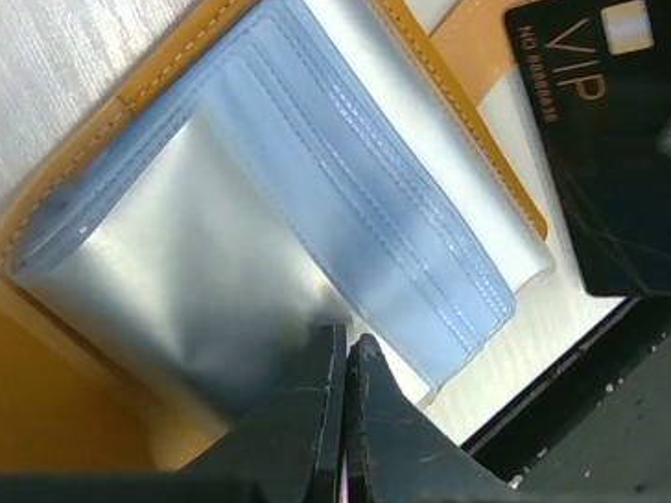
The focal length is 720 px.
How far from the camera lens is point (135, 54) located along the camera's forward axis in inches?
4.98

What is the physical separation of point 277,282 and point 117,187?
0.04m

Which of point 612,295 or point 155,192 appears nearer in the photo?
point 155,192

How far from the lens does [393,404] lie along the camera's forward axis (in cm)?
10.2

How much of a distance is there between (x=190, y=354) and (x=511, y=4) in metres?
0.11

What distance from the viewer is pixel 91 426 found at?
0.378ft

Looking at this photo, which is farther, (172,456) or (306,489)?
(172,456)

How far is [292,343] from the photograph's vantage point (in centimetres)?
13.7

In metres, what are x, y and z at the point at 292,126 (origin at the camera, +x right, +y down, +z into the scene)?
(-0.008, -0.023, 0.135)

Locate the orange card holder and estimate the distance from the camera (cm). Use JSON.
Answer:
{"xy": [15, 406], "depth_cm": 10.5}

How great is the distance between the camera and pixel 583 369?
0.22 m

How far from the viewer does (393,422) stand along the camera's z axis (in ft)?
0.31

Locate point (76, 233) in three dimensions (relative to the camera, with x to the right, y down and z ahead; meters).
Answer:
(-0.039, -0.003, 0.109)

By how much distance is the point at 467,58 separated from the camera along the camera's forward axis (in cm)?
16.8

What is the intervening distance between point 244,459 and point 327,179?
0.07 metres

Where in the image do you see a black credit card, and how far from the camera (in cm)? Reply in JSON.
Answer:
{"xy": [642, 111], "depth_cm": 16.6}

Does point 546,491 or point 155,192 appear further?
point 546,491

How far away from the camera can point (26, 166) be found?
0.392 ft
